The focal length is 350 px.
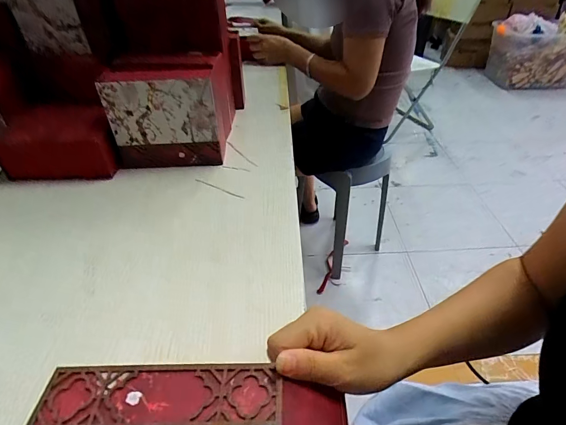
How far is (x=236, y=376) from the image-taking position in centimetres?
22.7

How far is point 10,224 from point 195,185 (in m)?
0.223

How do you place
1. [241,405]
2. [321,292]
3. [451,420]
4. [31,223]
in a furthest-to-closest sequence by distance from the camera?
[321,292] → [31,223] → [451,420] → [241,405]

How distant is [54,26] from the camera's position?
1.784ft

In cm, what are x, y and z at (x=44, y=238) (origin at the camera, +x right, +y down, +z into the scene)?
(-27.8, 3.0, 42.6)

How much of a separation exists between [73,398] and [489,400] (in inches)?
15.10

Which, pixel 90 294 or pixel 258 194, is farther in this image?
pixel 258 194

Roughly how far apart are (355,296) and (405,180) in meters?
0.749

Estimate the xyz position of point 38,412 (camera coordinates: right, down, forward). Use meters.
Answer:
(-0.145, 0.119, 0.217)

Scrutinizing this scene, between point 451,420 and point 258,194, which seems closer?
point 451,420

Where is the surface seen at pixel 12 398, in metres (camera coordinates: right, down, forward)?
(-0.210, 0.145, 0.285)

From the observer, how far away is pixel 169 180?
1.669 ft

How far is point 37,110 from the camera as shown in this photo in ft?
1.710

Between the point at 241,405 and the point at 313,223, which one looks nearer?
the point at 241,405

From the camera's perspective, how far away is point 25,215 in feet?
1.492

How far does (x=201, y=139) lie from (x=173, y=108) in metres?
0.056

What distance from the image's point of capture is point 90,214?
0.453 m

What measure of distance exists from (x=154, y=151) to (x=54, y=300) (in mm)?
247

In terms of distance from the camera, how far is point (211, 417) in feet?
0.683

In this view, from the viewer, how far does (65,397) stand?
0.731ft

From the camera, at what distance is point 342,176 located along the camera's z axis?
3.709 feet

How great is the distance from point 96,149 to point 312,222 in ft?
3.541

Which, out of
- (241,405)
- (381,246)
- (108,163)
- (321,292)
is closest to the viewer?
(241,405)
